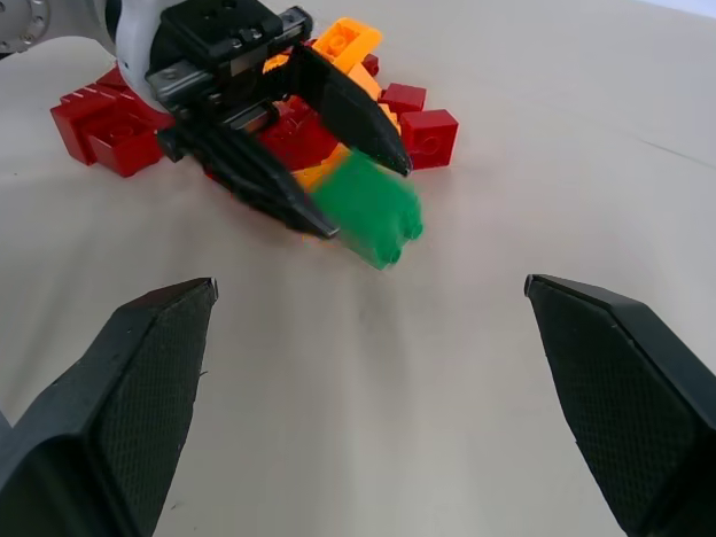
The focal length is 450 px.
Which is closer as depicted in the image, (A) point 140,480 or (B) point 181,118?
(A) point 140,480

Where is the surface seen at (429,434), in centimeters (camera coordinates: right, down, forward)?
(2.7, 6.3, 17.3)

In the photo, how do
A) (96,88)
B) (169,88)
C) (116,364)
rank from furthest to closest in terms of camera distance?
(96,88), (169,88), (116,364)

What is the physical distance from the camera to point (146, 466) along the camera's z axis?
0.066m

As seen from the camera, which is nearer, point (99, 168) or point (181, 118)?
point (181, 118)

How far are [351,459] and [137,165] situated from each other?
0.210 metres

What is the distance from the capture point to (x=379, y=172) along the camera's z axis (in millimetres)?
202

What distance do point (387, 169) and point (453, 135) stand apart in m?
0.092

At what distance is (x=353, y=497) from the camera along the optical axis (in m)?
0.157

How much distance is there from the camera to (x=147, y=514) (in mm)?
66

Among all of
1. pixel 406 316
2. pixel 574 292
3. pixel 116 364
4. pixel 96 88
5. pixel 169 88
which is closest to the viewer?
pixel 116 364

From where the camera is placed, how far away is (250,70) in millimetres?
187

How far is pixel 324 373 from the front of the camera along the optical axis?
0.617 ft

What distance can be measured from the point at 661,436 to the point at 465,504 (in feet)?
0.359

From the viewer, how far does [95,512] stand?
5.8 cm

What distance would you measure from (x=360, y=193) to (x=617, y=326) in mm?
140

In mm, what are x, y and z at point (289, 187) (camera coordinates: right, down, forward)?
(-26, -30, 169)

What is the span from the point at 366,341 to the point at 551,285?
11.5 centimetres

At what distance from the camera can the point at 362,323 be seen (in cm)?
20.6

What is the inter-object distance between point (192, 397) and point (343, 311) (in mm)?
125

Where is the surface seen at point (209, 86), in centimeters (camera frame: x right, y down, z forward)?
(-5.8, -7.1, 17.5)

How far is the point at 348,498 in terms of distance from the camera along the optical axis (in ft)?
0.514

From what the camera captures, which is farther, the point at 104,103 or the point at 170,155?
the point at 104,103
